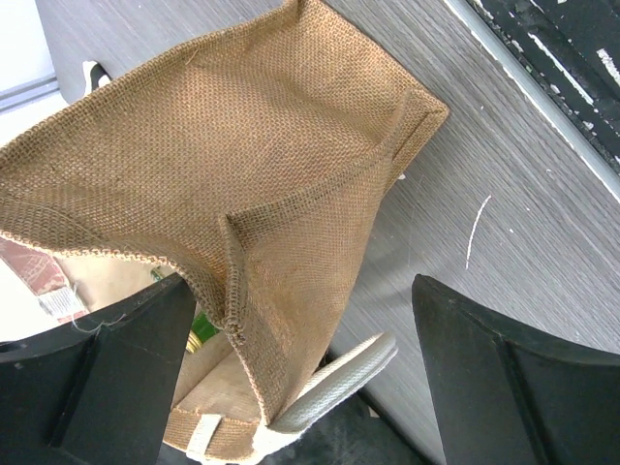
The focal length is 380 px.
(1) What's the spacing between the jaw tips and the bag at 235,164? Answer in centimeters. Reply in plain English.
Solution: The bag at 235,164 is located 8.7 cm from the end effector's fingertips.
